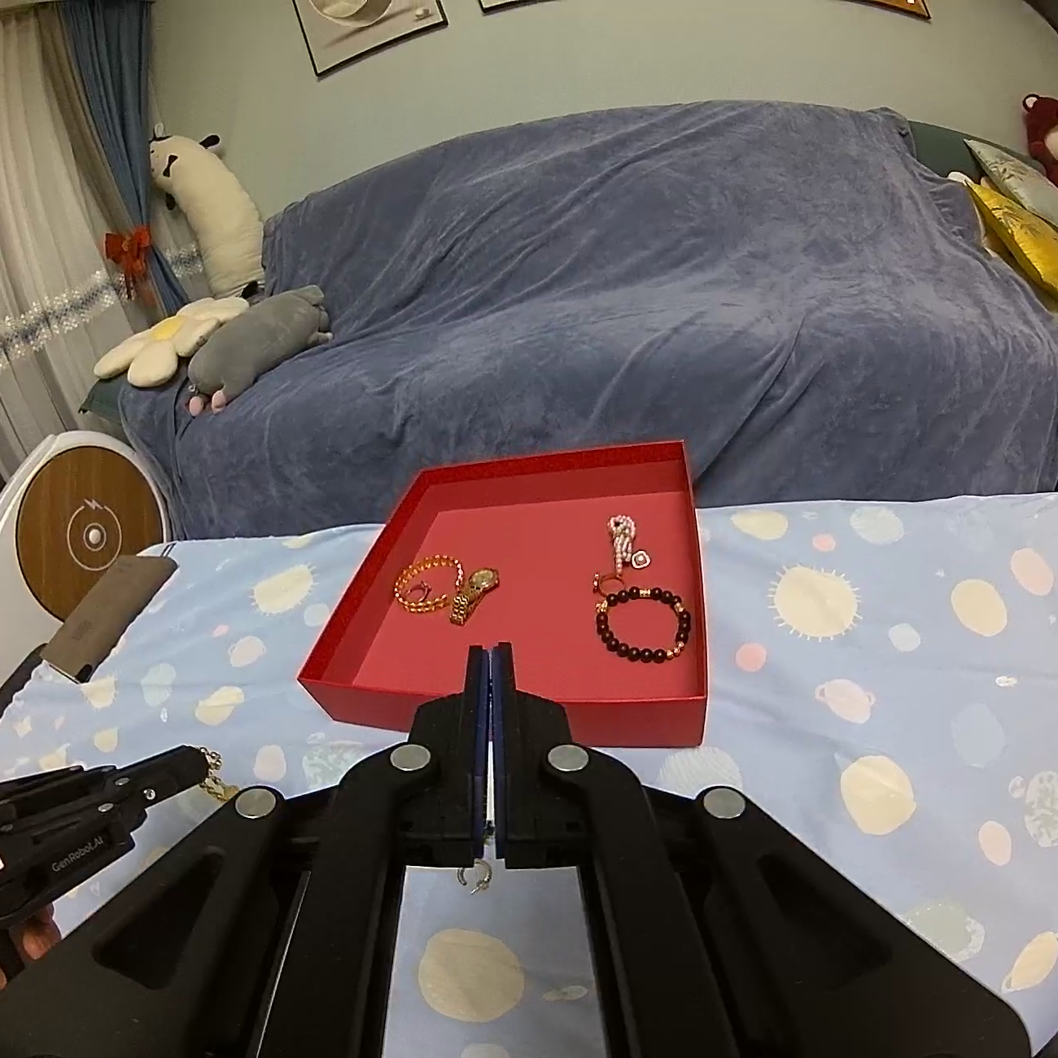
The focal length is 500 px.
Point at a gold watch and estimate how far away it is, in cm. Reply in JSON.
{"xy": [482, 582], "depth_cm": 38.0}
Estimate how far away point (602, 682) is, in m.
0.288
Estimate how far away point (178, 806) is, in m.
0.272
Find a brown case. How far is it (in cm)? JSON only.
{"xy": [133, 578], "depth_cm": 53.3}
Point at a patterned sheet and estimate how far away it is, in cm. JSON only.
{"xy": [902, 618], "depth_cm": 24.3}
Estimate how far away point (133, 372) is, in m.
1.059
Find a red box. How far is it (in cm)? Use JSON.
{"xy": [531, 519], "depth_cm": 43.5}
